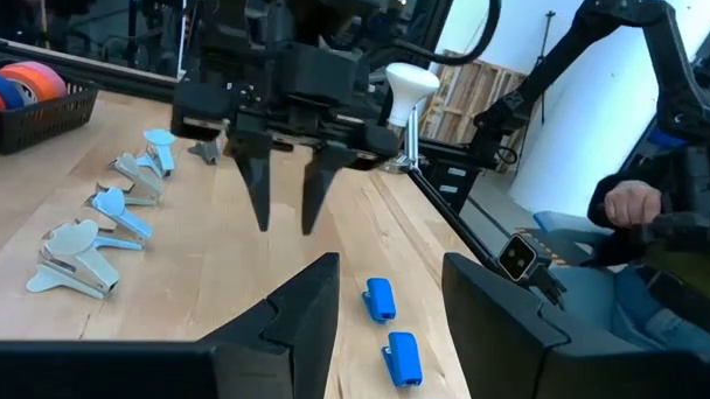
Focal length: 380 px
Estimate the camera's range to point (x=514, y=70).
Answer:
I'd estimate 351.9 cm.
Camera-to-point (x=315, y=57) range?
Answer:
Point (x=315, y=57) sits about 26.4 cm away.
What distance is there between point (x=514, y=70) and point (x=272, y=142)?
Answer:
I'd say 374.4 cm.
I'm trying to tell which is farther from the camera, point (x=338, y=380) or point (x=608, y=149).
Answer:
Point (x=608, y=149) is the more distant one.
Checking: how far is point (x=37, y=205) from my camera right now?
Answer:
It's roughly 33.2 cm from the lens.
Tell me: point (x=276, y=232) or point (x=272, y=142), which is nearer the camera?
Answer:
Looks like point (x=272, y=142).
